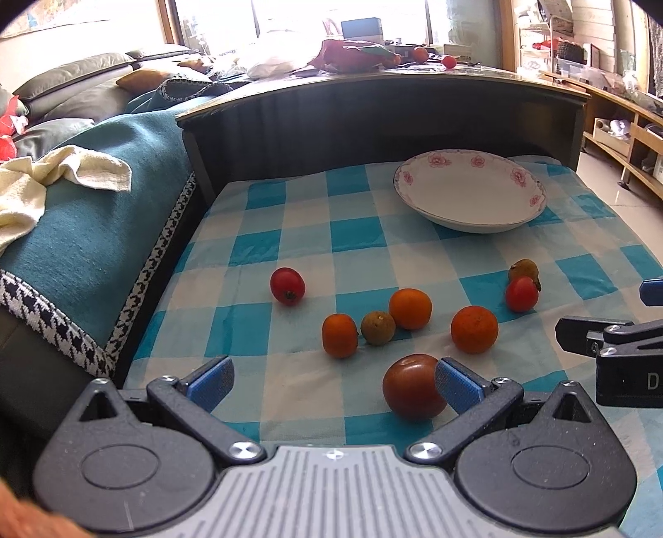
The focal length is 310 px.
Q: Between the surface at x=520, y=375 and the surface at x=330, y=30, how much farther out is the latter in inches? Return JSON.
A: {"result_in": 84.9}
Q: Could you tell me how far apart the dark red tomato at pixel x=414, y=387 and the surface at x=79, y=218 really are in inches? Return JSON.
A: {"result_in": 11.6}
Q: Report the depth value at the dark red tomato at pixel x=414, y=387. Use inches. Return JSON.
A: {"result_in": 6.3}
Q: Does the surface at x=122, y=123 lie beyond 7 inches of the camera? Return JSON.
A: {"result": true}
